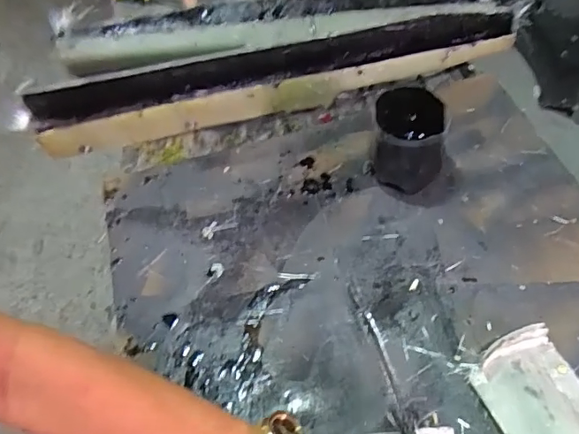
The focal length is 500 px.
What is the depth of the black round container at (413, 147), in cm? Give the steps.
Edges: (412, 86), (406, 194)
Physical size ≈ 15.1 cm
Size in the image = sqrt((412 - 406)^2 + (194 - 86)^2) = 108 px
Distance from the camera = focal length * physical size / size in the image = 500 * 15.1 / 108 = 69.9 cm
